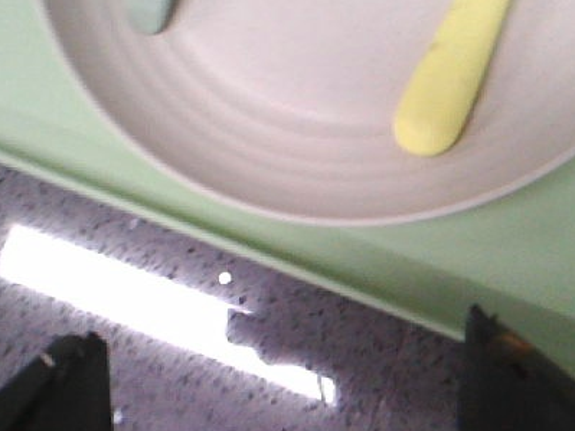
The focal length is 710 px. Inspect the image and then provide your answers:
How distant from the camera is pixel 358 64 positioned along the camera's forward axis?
25.1 centimetres

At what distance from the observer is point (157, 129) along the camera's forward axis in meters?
0.239

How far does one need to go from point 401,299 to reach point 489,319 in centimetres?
2.9

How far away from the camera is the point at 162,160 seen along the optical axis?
22.7 cm

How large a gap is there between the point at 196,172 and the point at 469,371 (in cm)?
13.4

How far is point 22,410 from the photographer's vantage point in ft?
0.289

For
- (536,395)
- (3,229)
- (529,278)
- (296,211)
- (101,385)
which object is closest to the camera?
(536,395)

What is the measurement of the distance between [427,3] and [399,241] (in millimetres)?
84

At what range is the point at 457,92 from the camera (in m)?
0.234

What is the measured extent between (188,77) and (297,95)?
0.134ft

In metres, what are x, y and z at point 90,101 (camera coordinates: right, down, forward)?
(-0.064, -0.037, 0.229)

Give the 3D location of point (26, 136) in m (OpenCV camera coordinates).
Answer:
(-0.096, -0.029, 0.259)

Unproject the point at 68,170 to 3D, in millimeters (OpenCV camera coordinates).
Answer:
(-80, -16, 255)

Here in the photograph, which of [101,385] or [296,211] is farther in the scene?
[296,211]

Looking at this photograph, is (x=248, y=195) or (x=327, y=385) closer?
(x=248, y=195)

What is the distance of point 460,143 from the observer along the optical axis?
0.237 m

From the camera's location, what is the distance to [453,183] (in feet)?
0.732

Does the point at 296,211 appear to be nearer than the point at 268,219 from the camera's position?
Yes

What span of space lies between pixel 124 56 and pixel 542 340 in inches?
6.83

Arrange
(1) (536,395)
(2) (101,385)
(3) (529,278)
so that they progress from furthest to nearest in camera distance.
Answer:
(3) (529,278) > (2) (101,385) > (1) (536,395)

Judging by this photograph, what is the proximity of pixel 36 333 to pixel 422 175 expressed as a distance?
0.491ft

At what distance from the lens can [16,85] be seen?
0.263m

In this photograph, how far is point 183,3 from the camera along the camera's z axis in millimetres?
259
